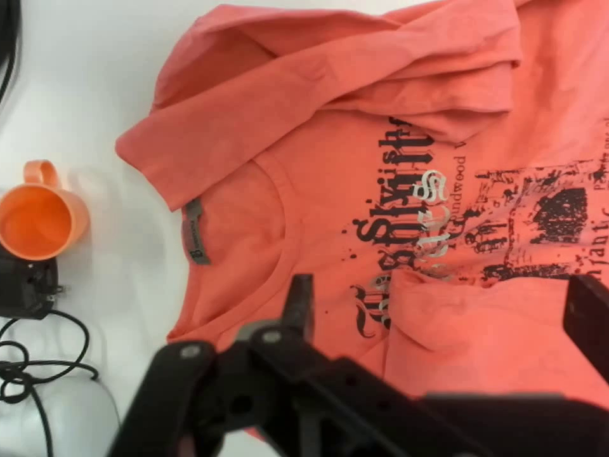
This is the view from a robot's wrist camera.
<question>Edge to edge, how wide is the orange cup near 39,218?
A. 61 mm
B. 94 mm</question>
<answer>A</answer>
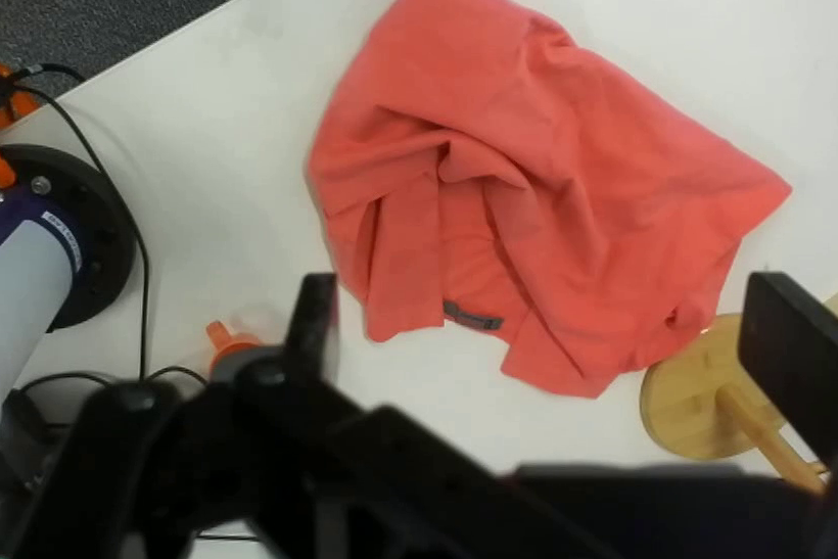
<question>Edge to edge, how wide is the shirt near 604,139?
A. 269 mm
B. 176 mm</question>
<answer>A</answer>
